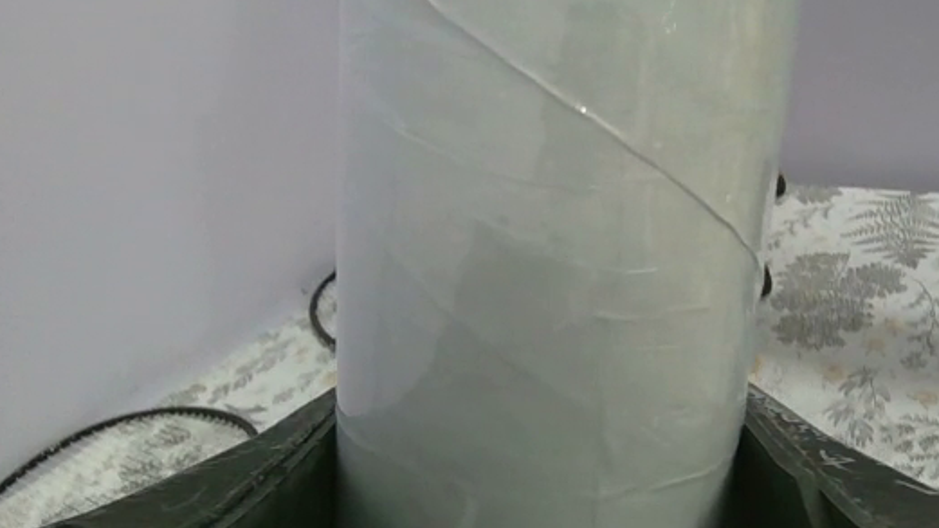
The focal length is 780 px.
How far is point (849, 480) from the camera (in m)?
0.091
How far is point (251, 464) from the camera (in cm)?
9.5
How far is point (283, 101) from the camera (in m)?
0.773
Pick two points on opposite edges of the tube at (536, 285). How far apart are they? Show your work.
Actual span ≈ 5.2 cm
Opposite edges: (337, 282), (757, 289)
Span in the image = sqrt((757 - 337)^2 + (289 - 282)^2) = 420 px
